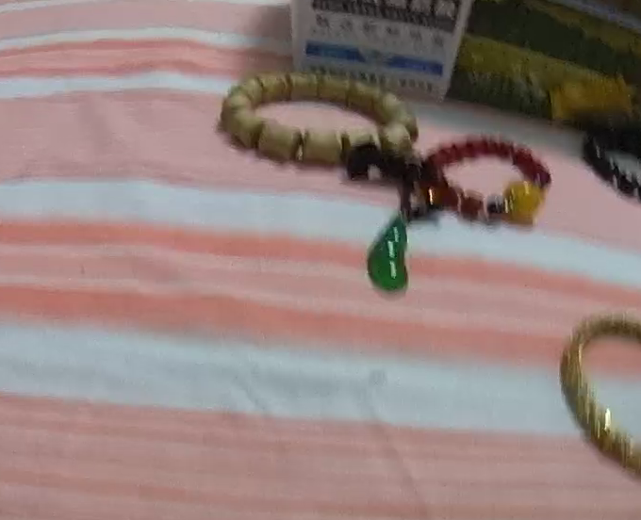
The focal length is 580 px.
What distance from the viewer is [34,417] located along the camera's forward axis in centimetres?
13.7

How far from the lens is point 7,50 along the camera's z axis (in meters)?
0.341

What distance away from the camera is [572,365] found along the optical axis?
6.81 inches

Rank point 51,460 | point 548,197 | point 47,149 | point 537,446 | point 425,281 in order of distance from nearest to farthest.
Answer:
1. point 51,460
2. point 537,446
3. point 425,281
4. point 47,149
5. point 548,197

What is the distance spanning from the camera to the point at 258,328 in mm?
172

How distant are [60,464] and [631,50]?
0.344m

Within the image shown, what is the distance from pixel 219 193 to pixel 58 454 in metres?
0.121

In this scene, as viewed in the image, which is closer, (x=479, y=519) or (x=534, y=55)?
(x=479, y=519)

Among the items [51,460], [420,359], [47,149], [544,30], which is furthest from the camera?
[544,30]

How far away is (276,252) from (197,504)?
0.314 ft

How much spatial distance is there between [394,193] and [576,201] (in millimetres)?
97

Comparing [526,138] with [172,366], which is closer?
[172,366]

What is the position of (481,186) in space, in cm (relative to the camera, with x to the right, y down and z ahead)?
(7.2, -3.5, 25.8)

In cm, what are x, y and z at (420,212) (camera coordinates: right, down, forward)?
(3.9, -2.0, 22.9)

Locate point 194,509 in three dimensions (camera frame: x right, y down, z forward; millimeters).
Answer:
(-30, 57, 124)

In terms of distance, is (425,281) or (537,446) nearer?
(537,446)

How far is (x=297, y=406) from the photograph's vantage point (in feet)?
0.496

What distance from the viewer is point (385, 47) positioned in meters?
0.309

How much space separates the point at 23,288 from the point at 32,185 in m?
0.064

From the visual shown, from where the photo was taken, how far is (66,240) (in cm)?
19.3

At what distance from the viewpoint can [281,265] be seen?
0.195 metres

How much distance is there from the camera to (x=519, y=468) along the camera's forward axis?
0.144m

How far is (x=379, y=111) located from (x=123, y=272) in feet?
0.527
